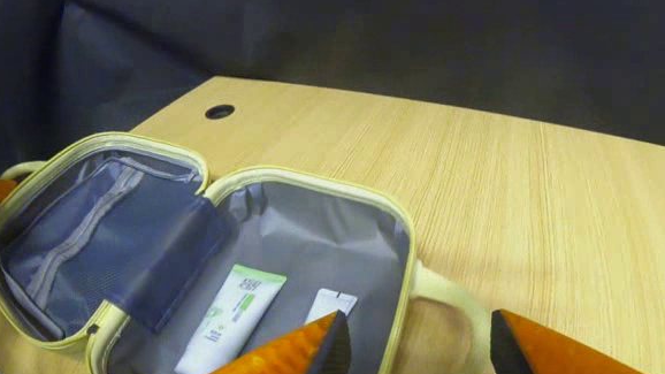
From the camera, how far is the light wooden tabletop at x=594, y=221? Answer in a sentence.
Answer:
From the lens, the light wooden tabletop at x=594, y=221 is about 35.5cm away.
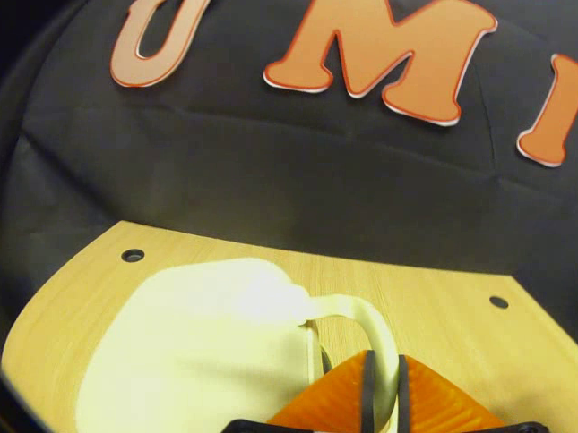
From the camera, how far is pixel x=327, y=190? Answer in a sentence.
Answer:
From the lens, pixel x=327, y=190 is about 59.0cm away.
